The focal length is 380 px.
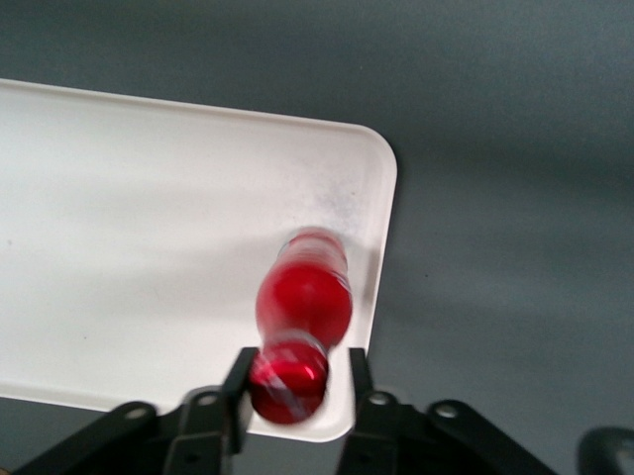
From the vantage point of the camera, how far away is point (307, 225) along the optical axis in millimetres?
305

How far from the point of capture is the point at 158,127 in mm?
295

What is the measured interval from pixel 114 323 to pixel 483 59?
365 millimetres

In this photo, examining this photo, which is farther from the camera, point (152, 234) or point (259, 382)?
point (152, 234)

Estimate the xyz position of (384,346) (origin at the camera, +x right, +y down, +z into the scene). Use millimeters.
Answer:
(54, 93, 325)

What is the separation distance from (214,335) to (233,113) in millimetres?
184

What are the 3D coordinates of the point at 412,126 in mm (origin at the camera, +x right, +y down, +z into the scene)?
(69, -85, 290)

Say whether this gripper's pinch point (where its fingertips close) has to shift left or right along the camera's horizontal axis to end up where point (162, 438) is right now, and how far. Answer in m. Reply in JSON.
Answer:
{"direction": "left", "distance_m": 0.030}

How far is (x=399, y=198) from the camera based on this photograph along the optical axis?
0.986ft

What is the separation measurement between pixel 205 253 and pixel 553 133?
288mm

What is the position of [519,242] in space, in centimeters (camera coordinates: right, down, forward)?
(15.8, 0.4, 30.4)

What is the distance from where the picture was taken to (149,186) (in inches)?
11.96

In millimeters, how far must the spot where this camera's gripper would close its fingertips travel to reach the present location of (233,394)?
38

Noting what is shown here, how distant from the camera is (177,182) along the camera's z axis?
30.2 centimetres

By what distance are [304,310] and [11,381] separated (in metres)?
0.33

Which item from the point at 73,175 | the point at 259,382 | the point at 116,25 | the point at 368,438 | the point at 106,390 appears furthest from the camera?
the point at 106,390

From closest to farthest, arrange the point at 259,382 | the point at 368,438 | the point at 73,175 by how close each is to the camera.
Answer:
the point at 368,438
the point at 259,382
the point at 73,175

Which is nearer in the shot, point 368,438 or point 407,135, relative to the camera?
point 368,438

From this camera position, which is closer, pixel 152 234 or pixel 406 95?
pixel 406 95

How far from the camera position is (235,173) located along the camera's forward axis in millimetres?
300

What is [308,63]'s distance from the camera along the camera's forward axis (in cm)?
28.4

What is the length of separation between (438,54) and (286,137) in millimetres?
128

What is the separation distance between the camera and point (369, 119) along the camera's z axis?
0.29 metres

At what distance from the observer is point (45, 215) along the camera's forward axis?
311 millimetres

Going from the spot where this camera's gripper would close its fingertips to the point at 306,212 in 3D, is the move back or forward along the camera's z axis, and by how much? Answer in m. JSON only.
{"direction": "forward", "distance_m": 0.149}

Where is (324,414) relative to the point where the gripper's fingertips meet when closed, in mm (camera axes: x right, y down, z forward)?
(12, 102, 179)

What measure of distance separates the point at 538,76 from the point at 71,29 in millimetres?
351
